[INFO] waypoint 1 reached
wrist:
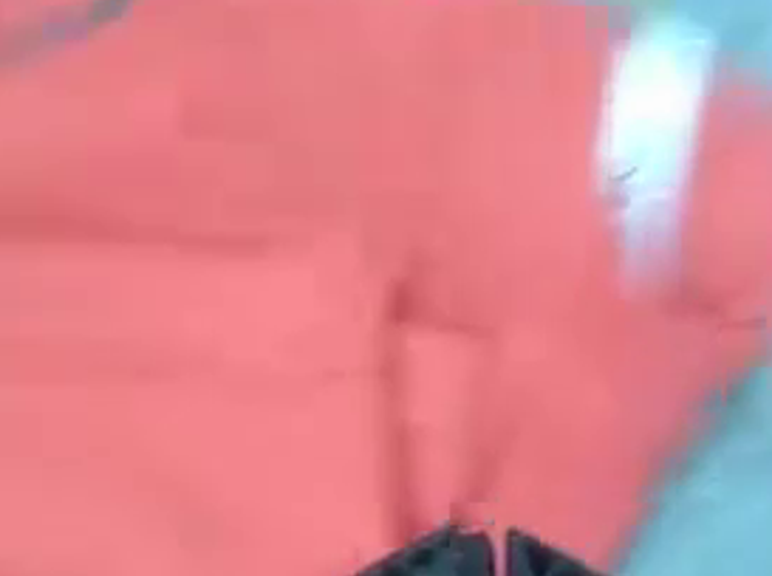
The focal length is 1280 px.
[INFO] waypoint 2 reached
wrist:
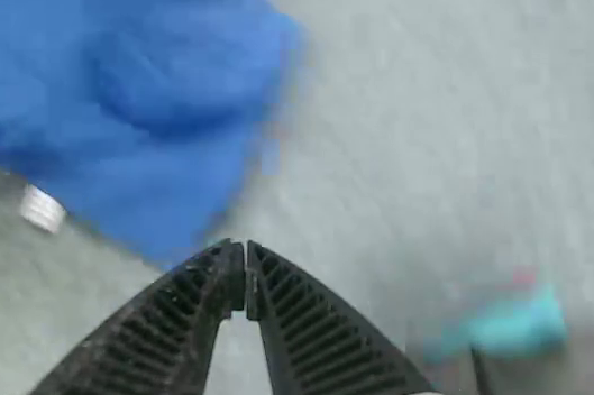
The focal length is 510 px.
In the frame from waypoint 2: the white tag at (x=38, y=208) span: 21 mm.
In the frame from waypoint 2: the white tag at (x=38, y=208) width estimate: 15 mm.
